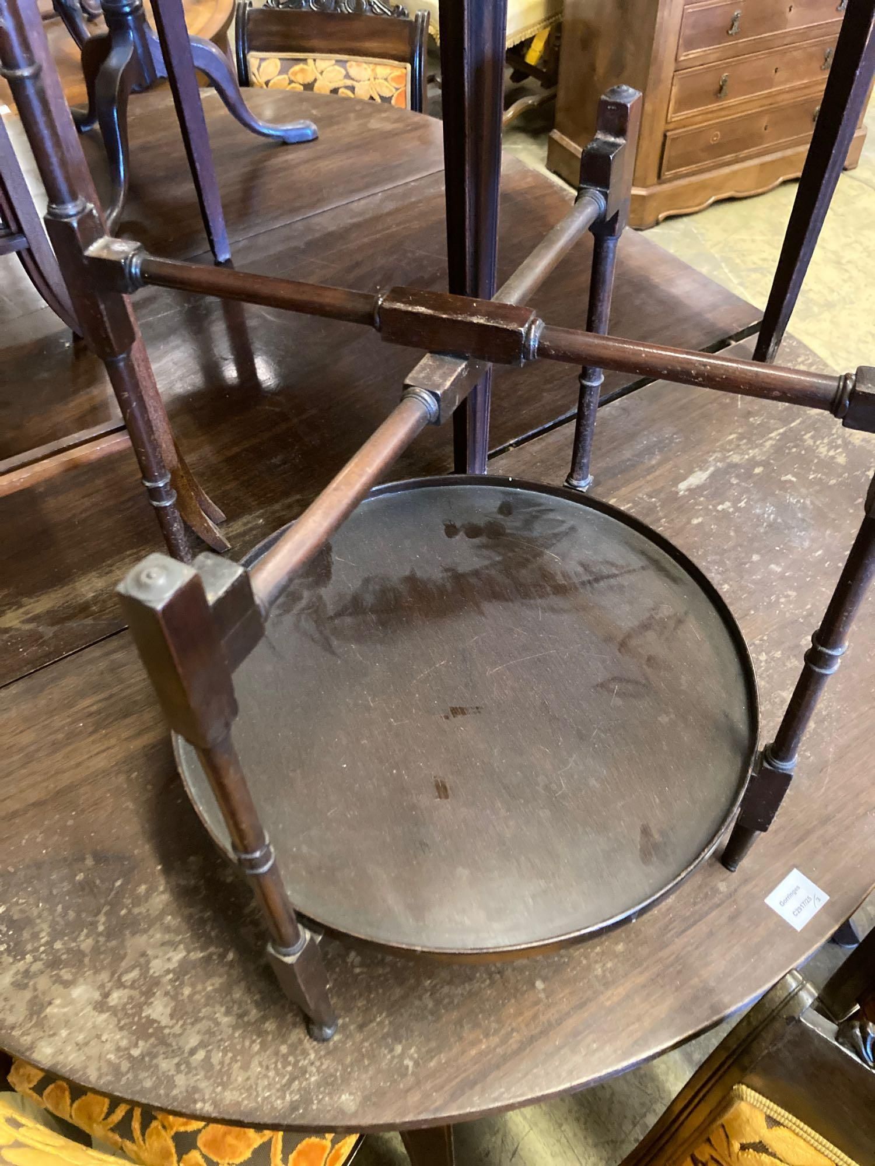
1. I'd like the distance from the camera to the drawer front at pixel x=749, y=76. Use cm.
286.6cm
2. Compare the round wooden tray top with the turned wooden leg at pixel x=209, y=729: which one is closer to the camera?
the turned wooden leg
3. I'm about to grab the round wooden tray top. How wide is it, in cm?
51.6cm
